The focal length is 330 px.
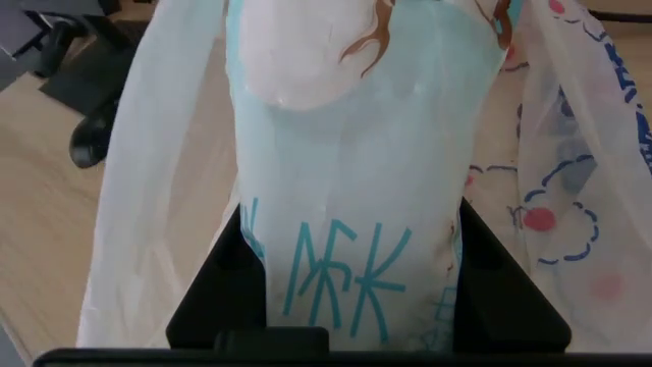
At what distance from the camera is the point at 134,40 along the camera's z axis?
45.5 centimetres
